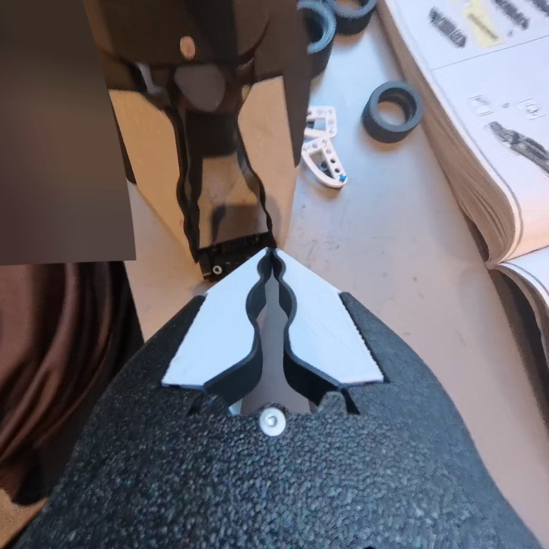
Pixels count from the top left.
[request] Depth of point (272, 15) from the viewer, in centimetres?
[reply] 9 cm.
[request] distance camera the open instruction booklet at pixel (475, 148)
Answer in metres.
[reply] 0.16 m.
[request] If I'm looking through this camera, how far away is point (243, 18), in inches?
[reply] 4 in.
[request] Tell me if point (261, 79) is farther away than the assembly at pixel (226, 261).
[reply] No.
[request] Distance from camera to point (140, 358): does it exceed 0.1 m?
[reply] No.
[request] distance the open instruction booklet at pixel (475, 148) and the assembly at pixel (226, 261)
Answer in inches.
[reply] 8 in.
